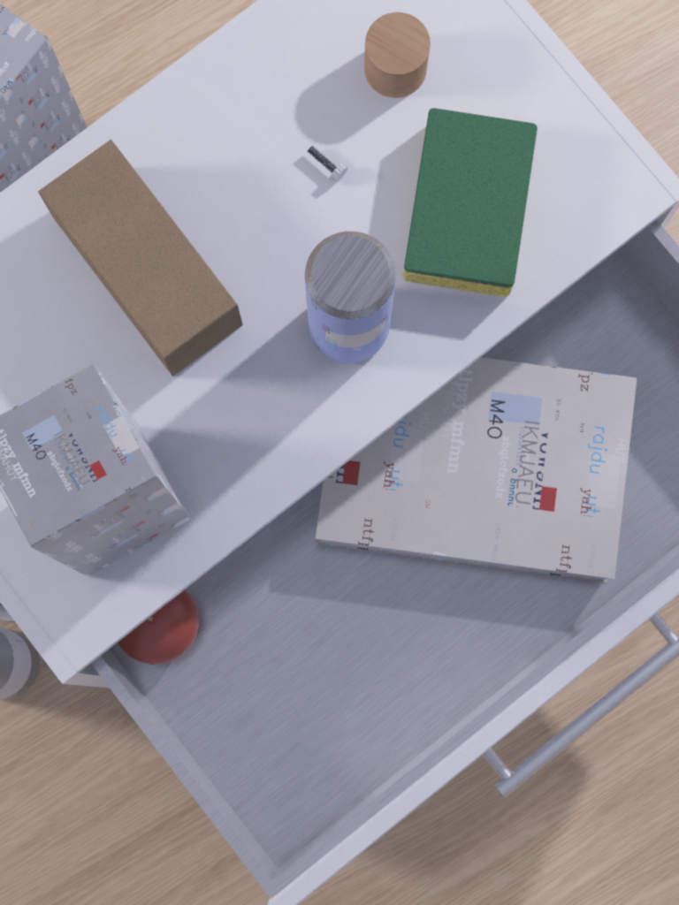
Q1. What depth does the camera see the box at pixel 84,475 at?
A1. Around 88.9 cm

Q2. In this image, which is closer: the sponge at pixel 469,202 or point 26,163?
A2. The sponge at pixel 469,202

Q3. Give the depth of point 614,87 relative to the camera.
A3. Around 152.2 cm

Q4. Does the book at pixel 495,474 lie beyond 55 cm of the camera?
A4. Yep

